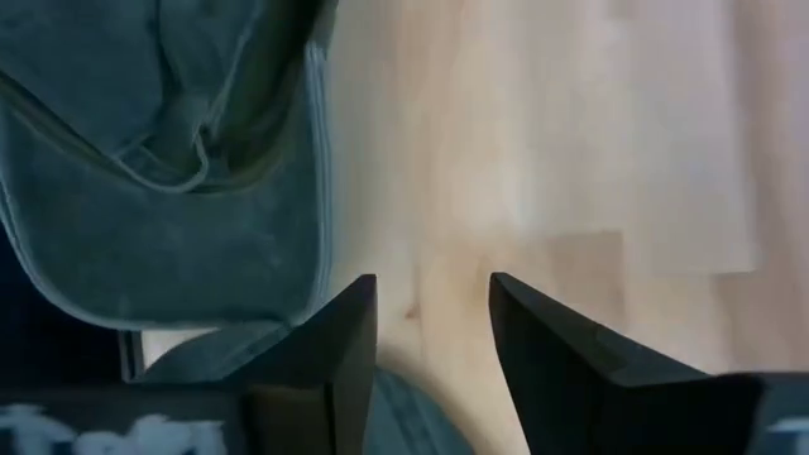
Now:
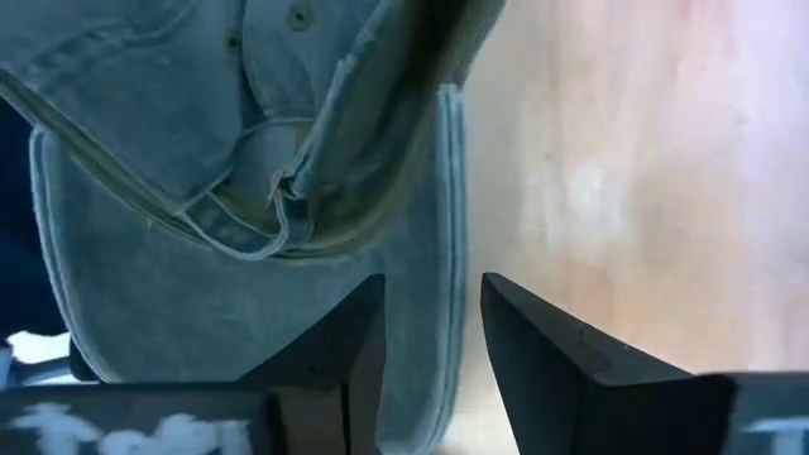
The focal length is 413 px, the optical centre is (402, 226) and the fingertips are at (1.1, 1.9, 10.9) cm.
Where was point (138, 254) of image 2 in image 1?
[79, 195]
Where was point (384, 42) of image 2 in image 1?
[271, 14]
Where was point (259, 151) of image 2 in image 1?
[179, 114]
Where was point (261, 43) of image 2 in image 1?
[177, 26]
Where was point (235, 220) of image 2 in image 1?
[162, 165]
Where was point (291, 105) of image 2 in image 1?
[204, 76]
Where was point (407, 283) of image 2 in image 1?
[298, 196]
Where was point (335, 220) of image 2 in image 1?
[243, 161]
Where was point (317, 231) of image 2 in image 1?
[230, 169]
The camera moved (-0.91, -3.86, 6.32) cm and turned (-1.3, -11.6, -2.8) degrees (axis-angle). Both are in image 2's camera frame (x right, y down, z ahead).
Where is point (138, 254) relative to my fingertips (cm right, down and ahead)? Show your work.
In image 1: (79, 195)
Lens distortion: small
Without the rotation = (79, 195) rotated by (1.3, 11.6, 2.8) degrees = (198, 178)
Parallax in y = 178 - 254 = -76 px
Pixels from centre = 178 - 226 = -48 px
Depth = (focal length * move down - pixels from centre * move ahead) / parallax = (413 * (-3.86) - (-48) * 6.32) / (-76) = (-1594.18 - (-303.36)) / (-76) = -1290.82 / (-76) = 17.0 cm
Right of the camera = (x - centre x) * depth / focal length = (138 - 402) * 17.0 / 413 = -10.9 cm
Down from the camera = (y - centre y) * depth / focal length = (254 - 226) * 17.0 / 413 = 1.2 cm
Offset = (right, down, depth) - fingertips = (-10.9, 1.2, 17.0) - (1.1, 1.9, 10.9) = (-12.0, -0.7, 6.1) cm
Between the fingers? no
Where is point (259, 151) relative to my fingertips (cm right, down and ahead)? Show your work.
In image 1: (179, 114)
Lens distortion: small
Without the rotation = (179, 114) rotated by (1.3, 11.6, 2.8) degrees = (282, 105)
Parallax in y = 105 - 151 = -46 px
Pixels from centre = 105 - 226 = -121 px
Depth = (focal length * move down - pixels from centre * move ahead) / parallax = (413 * (-3.86) - (-121) * 6.32) / (-46) = (-1594.18 - (-764.72)) / (-46) = -829.46 / (-46) = 18.0 cm
Right of the camera = (x - centre x) * depth / focal length = (259 - 402) * 18.0 / 413 = -6.2 cm
Down from the camera = (y - centre y) * depth / focal length = (151 - 226) * 18.0 / 413 = -3.3 cm
Offset = (right, down, depth) - fingertips = (-6.2, -3.3, 18.0) - (1.1, 1.9, 10.9) = (-7.3, -5.2, 7.1) cm
Between the fingers? no
